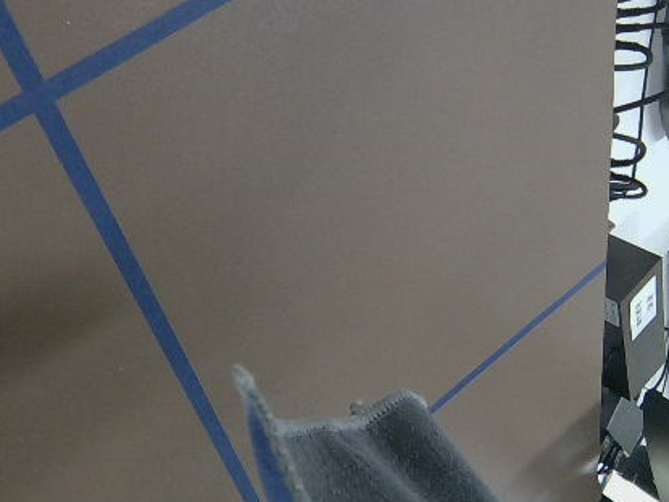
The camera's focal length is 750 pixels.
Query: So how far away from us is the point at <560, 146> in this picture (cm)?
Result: That's 58.6 centimetres.
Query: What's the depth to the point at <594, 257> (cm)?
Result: It's roughly 70.1 centimetres from the lens.
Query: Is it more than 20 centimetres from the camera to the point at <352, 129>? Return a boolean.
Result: true
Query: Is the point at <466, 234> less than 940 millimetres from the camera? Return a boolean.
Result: true
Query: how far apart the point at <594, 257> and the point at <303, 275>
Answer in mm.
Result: My estimate is 351 millimetres.
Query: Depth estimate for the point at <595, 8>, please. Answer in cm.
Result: Somewhere near 54.1 centimetres.
